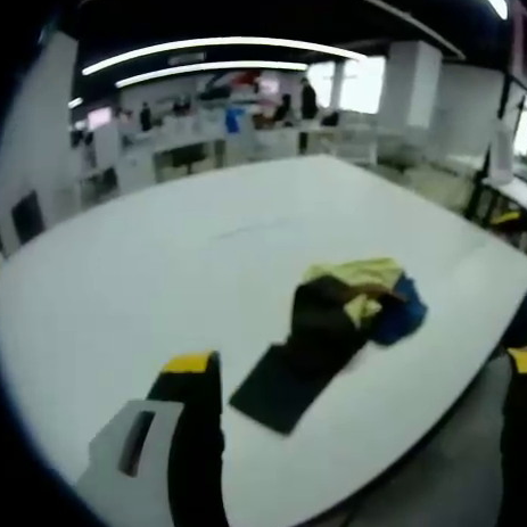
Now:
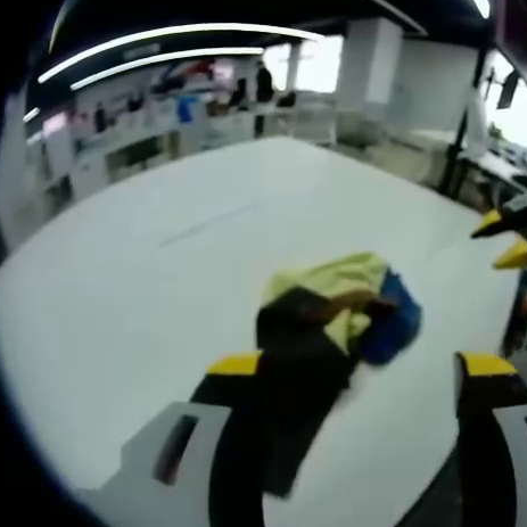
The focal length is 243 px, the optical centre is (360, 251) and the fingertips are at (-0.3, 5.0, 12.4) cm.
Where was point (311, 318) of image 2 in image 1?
[335, 298]
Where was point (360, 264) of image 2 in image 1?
[379, 265]
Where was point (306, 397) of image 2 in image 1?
[322, 358]
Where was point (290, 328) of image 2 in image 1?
[318, 303]
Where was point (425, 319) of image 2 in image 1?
[429, 316]
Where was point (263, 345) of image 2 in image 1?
[297, 314]
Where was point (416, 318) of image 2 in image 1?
[420, 314]
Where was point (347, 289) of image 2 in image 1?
[366, 281]
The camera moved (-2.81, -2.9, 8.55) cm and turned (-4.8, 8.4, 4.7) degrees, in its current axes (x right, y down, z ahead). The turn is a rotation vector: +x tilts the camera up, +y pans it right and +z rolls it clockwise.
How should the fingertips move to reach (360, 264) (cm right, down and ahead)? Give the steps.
Same point in image 1: (379, 265)
Lens distortion: small
Corrected for the turn = (379, 265) rotated by (4.8, -8.4, -4.7) degrees = (344, 244)
Disparity in y = 244 − 264 = -20 px
Pixels from centre = 244 − 251 = -7 px
Depth = (focal length × move down − pixels from centre × move ahead) ÷ disparity = (243 × (-2.9) − (-7) × 8.55) ÷ (-20) = (-704.7 − (-59.85)) ÷ (-20) = -644.85 ÷ (-20) = 32.2 cm
Right of the camera = (x − centre x) × depth ÷ focal length = (360 − 360) × 32.2 ÷ 243 = 0.0 cm
Down from the camera = (y − centre y) × depth ÷ focal length = (264 − 251) × 32.2 ÷ 243 = 1.7 cm
From the fingertips = (right, down, depth) − fingertips = (0.0, 1.7, 32.2) − (-0.3, 5.0, 12.4) = (0.3, -3.3, 19.8) cm
Would the fingertips close on that exact spot? no
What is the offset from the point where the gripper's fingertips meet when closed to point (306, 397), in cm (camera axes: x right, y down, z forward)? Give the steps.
Same point in image 1: (322, 358)
Lens distortion: too large to triangulate
Depth ≈ 21.6 cm
Right of the camera ≈ -5.6 cm
Down from the camera ≈ 15.2 cm
From the fingertips = (right, down, depth) − fingertips = (-5.6, 15.2, 21.6) − (-0.3, 5.0, 12.4) = (-5.3, 10.2, 9.2) cm
Would the fingertips close on that exact spot? no
